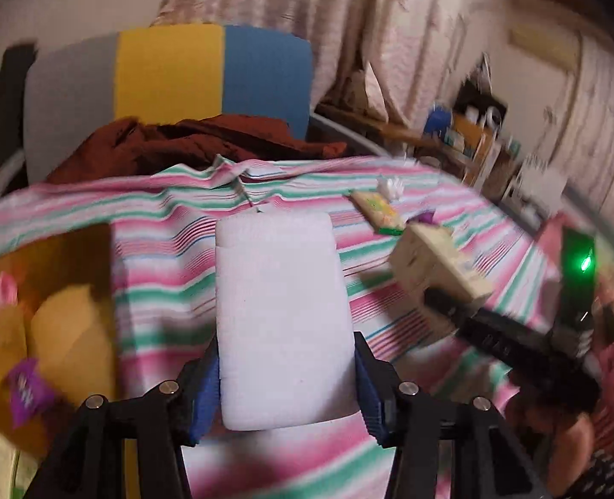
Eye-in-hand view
- Where along the depth axis is point (343, 419), counting from the camera? In cm, please.
- approx. 14.9 cm
- Where along the depth axis is point (360, 442), counting from the camera? In cm, please.
- approx. 13.8 cm
- Where along the depth axis is point (488, 303), counting from the camera? In cm, please.
- approx. 29.3 cm
- Where along the depth axis is point (105, 235), counting from the camera? In cm, please.
- approx. 17.7 cm
- Where along the depth axis is point (289, 146), counting from the camera? In cm, please.
- approx. 53.4 cm
